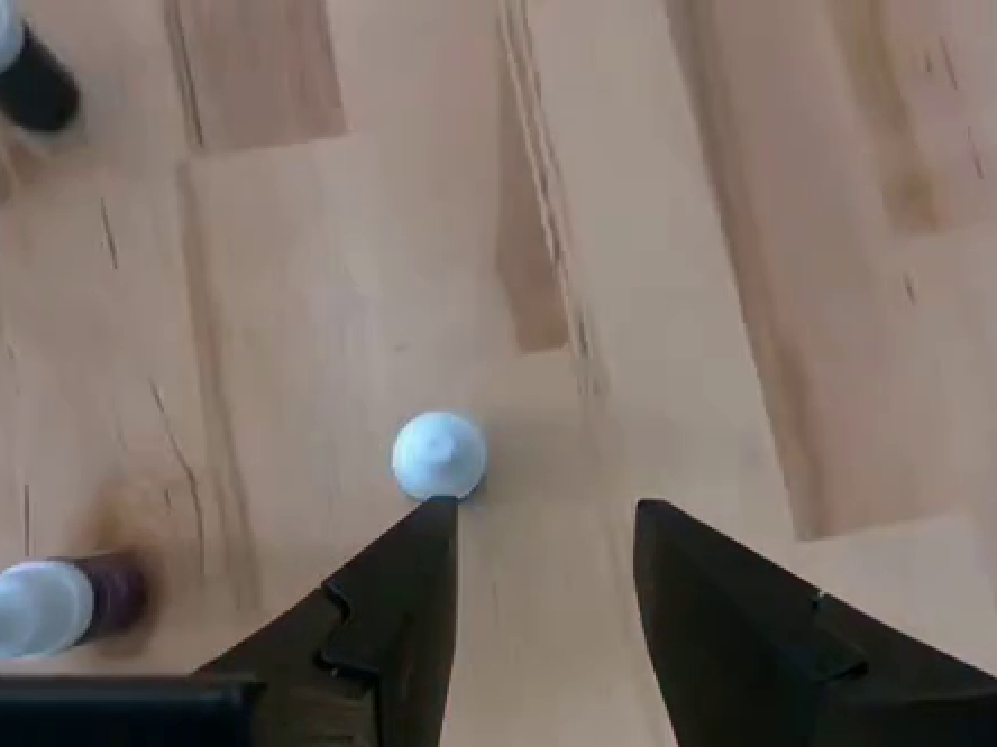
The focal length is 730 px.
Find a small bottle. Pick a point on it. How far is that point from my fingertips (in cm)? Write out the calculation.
Where the fingertips would meet: pixel (560, 536), depth ≈ 11.0 cm
Small bottle: pixel (66, 602), depth ≈ 13.2 cm
Ahead = object depth - fingertip depth = 13.2 - 11.0 = 2.2 cm
Right of the fingertips ≈ -8.8 cm
Down from the fingertips ≈ 1.6 cm
Distance = √(ahead² + right² + down²) = √(2.2² + (-8.8)² + 1.6²) = 9.2 cm
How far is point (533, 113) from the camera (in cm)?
18.4
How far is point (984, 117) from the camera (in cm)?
18.8
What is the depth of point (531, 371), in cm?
17.4
